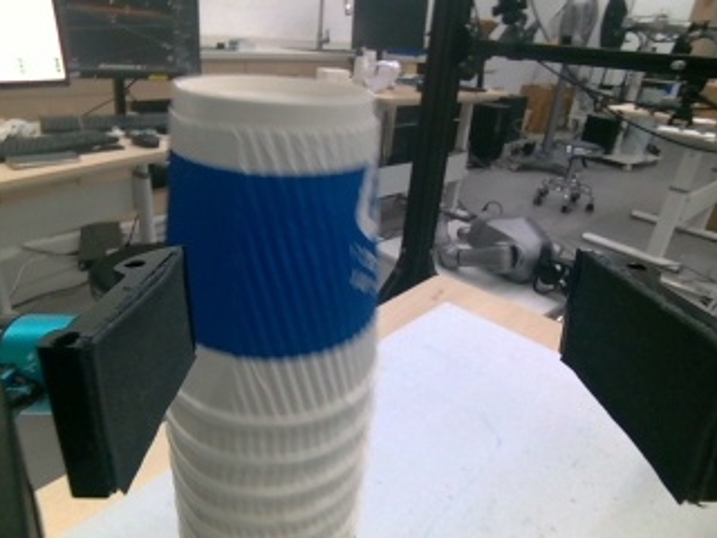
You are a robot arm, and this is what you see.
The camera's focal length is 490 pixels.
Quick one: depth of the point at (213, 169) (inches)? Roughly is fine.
5 in from the camera.

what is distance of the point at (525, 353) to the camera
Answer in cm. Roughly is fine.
The point at (525, 353) sits about 66 cm away.

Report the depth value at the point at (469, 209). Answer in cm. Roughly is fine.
319 cm, roughly.

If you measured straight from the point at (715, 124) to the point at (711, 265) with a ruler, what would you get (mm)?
It's about 1426 mm.

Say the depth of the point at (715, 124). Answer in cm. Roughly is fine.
154 cm from the camera.

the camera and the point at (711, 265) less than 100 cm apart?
no

